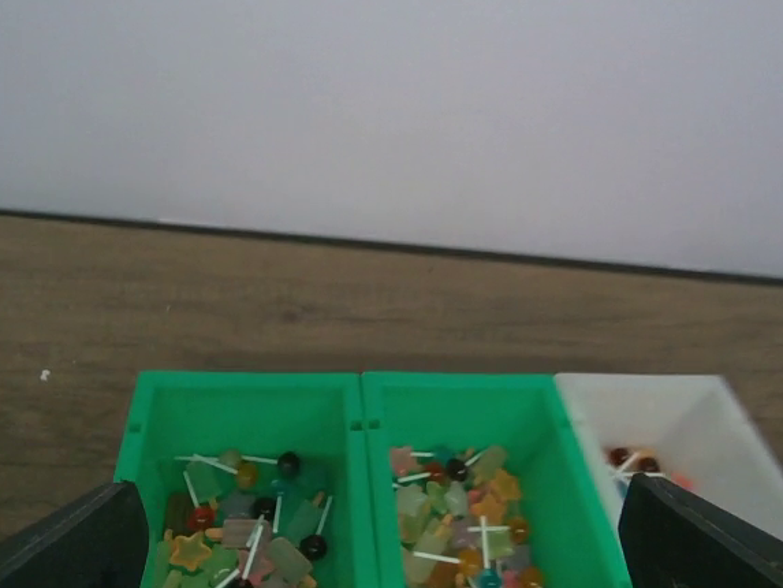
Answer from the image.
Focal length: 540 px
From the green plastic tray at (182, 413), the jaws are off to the right as seen in the photo.
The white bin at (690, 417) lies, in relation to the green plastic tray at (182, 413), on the right side of it in the image.
